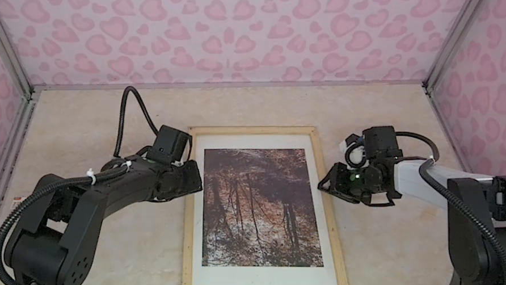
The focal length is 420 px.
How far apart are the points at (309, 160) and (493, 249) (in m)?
0.569
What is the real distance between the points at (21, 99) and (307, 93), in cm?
83.6
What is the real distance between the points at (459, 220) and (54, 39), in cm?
100.7
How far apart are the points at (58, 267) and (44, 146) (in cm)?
67.0
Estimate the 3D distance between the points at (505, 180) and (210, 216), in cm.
57.2
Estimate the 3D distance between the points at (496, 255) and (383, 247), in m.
0.454
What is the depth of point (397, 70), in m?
1.237
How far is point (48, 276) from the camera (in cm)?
50.1
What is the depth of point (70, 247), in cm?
50.7
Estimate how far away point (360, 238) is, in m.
0.939
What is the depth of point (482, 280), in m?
0.512
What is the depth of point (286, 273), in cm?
87.1
